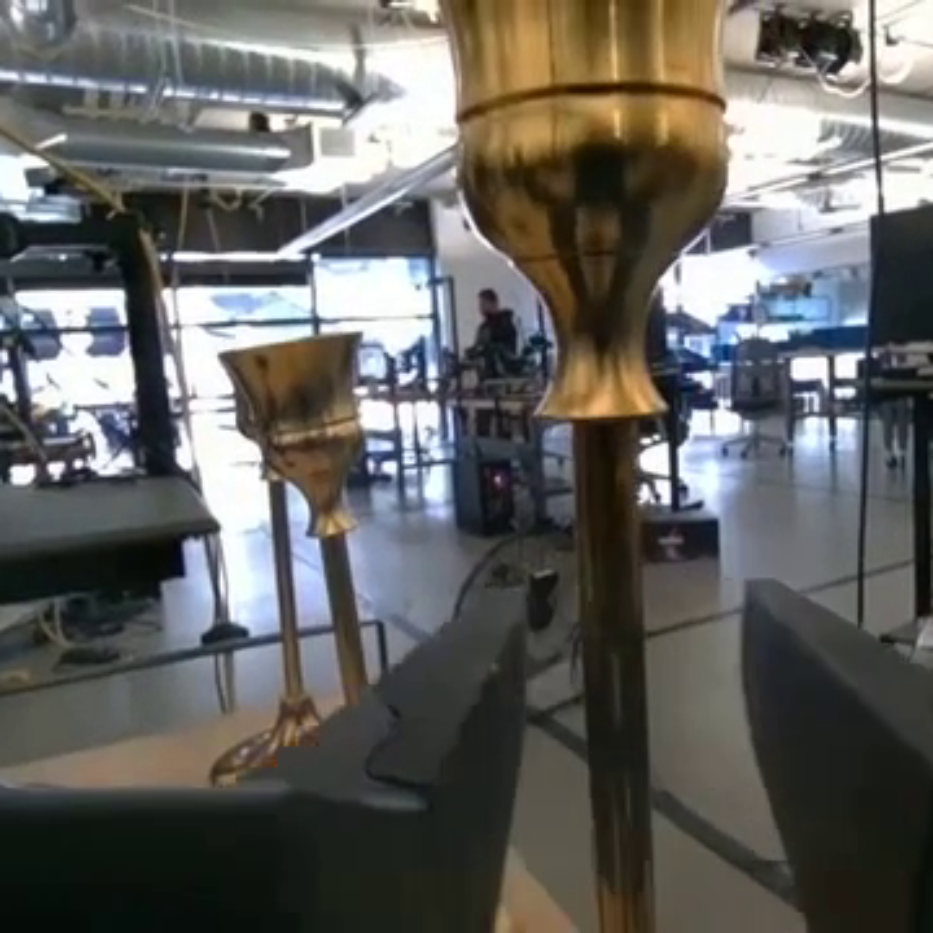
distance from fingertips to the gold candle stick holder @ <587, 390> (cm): 4
